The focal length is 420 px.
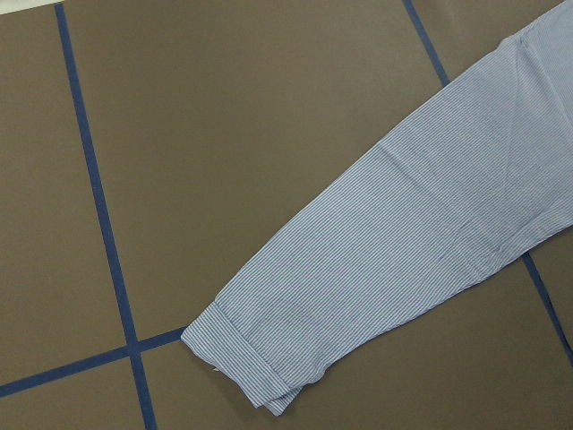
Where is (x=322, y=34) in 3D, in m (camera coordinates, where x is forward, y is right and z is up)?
(0.486, 0.042, 0.213)

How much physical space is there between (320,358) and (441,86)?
331mm

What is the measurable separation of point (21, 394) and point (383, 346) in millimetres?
330

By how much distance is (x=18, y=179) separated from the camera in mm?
415

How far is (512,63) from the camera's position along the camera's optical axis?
489mm

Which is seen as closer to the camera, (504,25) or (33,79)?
(33,79)

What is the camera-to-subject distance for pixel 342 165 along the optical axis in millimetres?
445

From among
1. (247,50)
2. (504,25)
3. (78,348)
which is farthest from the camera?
(504,25)

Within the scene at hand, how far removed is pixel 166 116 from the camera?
44.5 centimetres

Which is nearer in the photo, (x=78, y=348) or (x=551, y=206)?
(x=78, y=348)

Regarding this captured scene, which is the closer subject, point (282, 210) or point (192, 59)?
point (282, 210)

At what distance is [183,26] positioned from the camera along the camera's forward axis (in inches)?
18.75

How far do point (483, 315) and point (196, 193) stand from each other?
0.311m

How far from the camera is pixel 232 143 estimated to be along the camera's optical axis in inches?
17.38

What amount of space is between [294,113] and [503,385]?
0.343 metres

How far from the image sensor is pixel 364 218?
427mm

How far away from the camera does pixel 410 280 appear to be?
41.4 centimetres

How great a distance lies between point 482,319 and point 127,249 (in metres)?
0.354

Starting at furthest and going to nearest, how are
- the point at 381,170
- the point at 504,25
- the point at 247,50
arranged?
the point at 504,25, the point at 247,50, the point at 381,170

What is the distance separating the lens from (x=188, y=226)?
1.361 feet

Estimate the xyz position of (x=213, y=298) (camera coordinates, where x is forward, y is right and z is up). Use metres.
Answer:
(0.399, -0.070, -0.078)

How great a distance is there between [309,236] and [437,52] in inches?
10.76

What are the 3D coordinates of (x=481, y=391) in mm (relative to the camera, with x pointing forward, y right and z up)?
(391, 183, -164)
